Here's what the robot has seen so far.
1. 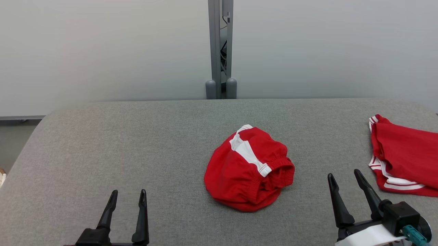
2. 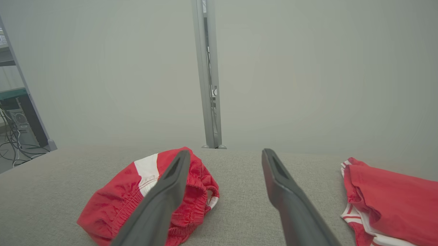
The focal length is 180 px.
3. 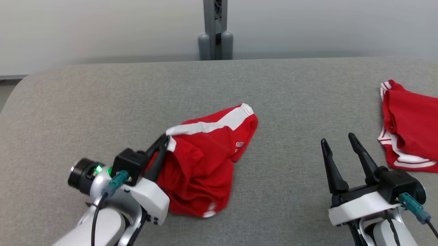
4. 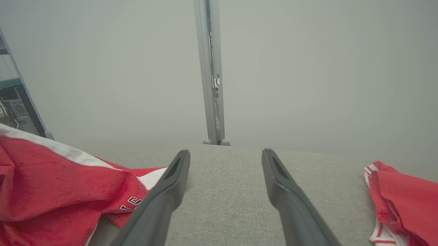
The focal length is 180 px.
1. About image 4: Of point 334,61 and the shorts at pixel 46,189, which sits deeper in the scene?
point 334,61
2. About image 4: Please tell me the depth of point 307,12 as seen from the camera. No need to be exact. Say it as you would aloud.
fifty-three centimetres
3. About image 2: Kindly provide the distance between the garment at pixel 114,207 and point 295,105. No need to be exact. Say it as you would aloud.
sixty-five centimetres
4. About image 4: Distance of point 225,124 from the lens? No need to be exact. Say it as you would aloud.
seventy-three centimetres
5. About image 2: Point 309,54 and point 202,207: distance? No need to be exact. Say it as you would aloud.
sixty-two centimetres
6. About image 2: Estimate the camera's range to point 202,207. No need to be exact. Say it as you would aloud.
twenty-one centimetres
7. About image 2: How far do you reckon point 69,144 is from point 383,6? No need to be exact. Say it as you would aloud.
one hundred fifty-one centimetres
